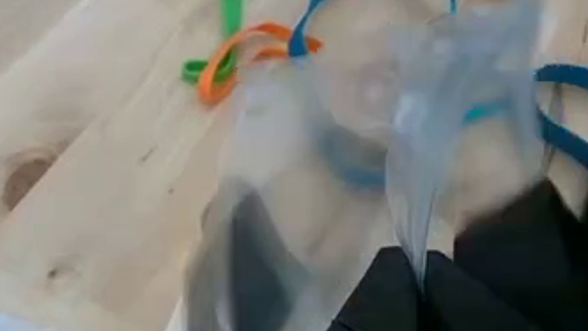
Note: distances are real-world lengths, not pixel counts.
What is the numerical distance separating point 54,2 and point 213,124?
0.319 ft

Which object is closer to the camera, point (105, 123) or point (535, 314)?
point (535, 314)

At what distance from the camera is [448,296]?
0.081m

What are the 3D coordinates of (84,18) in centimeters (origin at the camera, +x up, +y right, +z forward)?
(6.9, -9.8, 28.7)

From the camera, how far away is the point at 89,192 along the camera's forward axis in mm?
249

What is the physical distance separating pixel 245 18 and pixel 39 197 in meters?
0.130

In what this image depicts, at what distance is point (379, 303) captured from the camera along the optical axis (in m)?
0.079

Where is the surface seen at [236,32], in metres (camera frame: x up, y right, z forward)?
(0.066, -0.028, 0.295)

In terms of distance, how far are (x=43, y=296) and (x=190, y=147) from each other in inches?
3.31

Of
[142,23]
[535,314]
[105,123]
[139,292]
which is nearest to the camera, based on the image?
[535,314]

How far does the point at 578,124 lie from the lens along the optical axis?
30.8cm

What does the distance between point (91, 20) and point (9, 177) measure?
86 mm

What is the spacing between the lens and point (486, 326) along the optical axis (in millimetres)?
71

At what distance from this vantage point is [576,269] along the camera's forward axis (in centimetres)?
10.5

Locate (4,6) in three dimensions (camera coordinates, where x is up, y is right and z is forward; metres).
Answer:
(0.073, -0.132, 0.283)

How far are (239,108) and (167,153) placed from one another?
0.040 meters

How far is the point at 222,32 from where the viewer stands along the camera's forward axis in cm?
29.6

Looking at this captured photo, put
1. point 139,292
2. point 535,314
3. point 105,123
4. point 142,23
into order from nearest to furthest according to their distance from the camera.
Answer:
1. point 535,314
2. point 139,292
3. point 105,123
4. point 142,23

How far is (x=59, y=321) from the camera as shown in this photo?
0.225 meters

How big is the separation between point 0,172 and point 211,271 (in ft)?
0.310

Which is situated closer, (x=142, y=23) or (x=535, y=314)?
(x=535, y=314)

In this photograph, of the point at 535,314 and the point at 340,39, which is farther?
the point at 340,39

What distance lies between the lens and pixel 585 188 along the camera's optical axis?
0.291m
